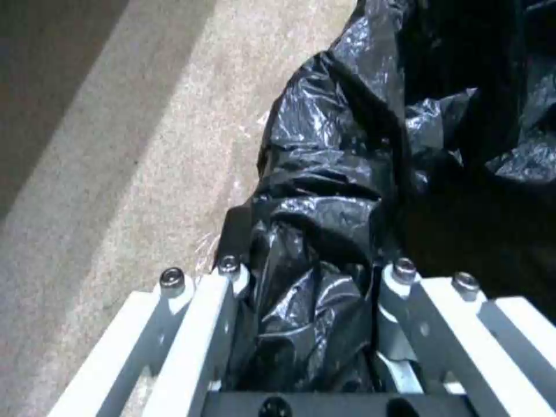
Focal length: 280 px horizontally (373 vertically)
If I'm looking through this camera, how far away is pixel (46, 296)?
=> 33.8 centimetres.
